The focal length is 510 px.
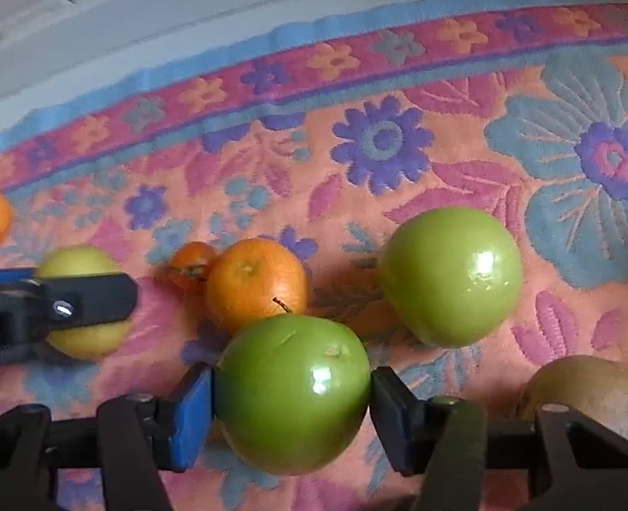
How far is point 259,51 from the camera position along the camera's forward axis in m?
0.284

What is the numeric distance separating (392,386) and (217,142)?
179 millimetres

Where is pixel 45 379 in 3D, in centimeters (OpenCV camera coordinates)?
(-12.8, 6.0, 21.4)

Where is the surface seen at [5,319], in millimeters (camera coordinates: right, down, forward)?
(-81, 17, 114)

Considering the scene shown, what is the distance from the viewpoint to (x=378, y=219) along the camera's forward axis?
0.219 m

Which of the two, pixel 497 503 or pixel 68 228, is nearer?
pixel 497 503

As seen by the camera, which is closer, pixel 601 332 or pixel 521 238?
pixel 601 332

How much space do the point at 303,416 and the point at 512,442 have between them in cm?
5.2

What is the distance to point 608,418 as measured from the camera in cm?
12.1

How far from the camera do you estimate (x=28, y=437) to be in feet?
0.241

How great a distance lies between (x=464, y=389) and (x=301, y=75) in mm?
186

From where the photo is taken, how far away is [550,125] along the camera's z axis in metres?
0.225

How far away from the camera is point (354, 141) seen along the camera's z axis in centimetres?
24.2

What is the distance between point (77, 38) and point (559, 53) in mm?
317

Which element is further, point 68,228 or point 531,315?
point 68,228

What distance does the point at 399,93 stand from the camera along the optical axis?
0.251m

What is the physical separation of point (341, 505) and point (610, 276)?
14.1 cm

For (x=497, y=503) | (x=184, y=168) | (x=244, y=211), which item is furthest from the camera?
(x=184, y=168)

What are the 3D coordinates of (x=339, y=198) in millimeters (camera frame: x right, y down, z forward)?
(12, -26, 228)

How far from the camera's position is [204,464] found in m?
0.184

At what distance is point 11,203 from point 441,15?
287mm

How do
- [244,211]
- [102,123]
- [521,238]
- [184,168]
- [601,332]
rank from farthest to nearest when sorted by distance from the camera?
1. [102,123]
2. [184,168]
3. [244,211]
4. [521,238]
5. [601,332]

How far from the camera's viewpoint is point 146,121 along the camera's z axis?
27.9 cm
